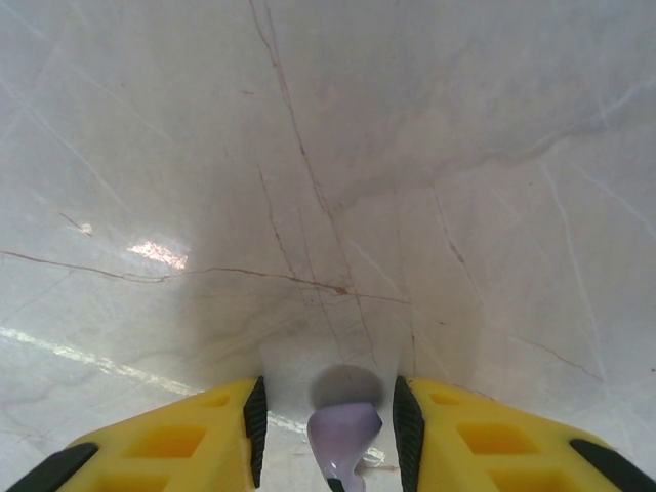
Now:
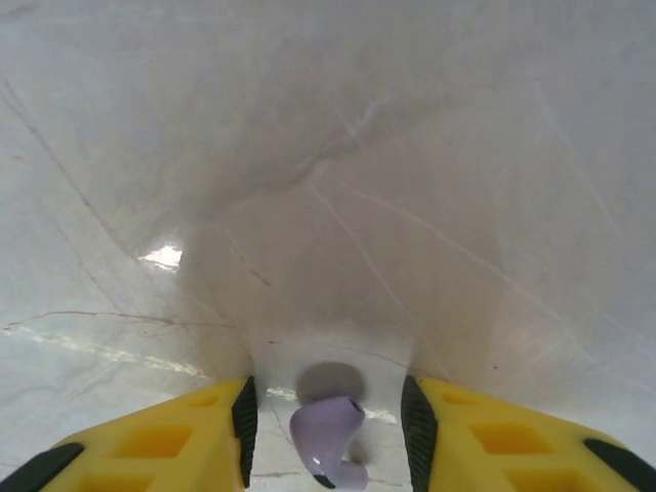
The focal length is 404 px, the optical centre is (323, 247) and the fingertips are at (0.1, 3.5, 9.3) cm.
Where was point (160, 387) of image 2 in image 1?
[304, 363]
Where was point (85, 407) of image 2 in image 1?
[213, 378]
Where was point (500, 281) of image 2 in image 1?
out of view
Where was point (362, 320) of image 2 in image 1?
[541, 308]
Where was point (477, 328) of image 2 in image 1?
[649, 327]
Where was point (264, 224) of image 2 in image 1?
[482, 197]
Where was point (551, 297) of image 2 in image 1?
out of view
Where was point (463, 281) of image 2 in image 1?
[653, 278]
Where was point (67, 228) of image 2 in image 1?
[270, 176]
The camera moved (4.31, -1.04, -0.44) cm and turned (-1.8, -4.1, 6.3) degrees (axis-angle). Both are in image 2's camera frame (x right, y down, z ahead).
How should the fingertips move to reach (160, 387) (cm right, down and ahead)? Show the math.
In image 1: (304, 363)
Lens distortion: small
Without the rotation = (304, 363) rotated by (1.8, 4.1, -6.3) degrees = (345, 349)
Shift in x = 345 - 160 = 185 px
Pixels from centre = 345 - 323 = 22 px
Depth = (focal length * move right - pixels from centre * move ahead) / shift = (404 * 4.31 - 22 * (-0.44)) / 185 = (1741.24 - (-9.68)) / 185 = 1750.92 / 185 = 9.5 cm
Right of the camera = (x - centre x) * depth / focal length = (160 - 323) * 9.5 / 404 = -3.8 cm
Down from the camera = (y - centre y) * depth / focal length = (387 - 247) * 9.5 / 404 = 3.3 cm
From the fingertips = (right, down, depth) - fingertips = (-3.8, 3.3, 9.5) - (0.1, 3.5, 9.3) = (-3.9, -0.2, 0.2) cm
Would the fingertips close on that exact spot? maybe
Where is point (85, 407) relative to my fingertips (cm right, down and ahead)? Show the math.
In image 1: (213, 378)
Lens distortion: small
Without the rotation = (213, 378) rotated by (1.8, 4.1, -6.3) degrees = (258, 372)
Shift in x = 258 - 85 = 173 px
Pixels from centre = 258 - 323 = -65 px
Depth = (focal length * move right - pixels from centre * move ahead) / shift = (404 * 4.31 - (-65) * (-0.44)) / 173 = (1741.24 - 28.6) / 173 = 1712.64 / 173 = 9.9 cm
Right of the camera = (x - centre x) * depth / focal length = (85 - 323) * 9.9 / 404 = -5.8 cm
Down from the camera = (y - centre y) * depth / focal length = (407 - 247) * 9.9 / 404 = 3.9 cm
From the fingertips = (right, down, depth) - fingertips = (-5.8, 3.9, 9.9) - (0.1, 3.5, 9.3) = (-5.9, 0.4, 0.6) cm
Would the fingertips close on that exact spot? no
